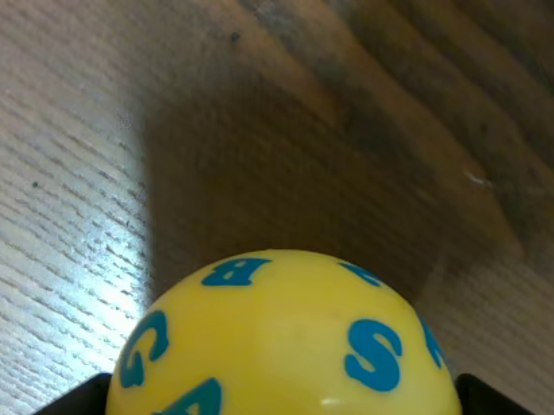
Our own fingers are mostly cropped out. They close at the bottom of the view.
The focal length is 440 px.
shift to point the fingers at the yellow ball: 0.2 centimetres to the right and 2.7 centimetres up.
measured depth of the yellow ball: 6.2 centimetres.
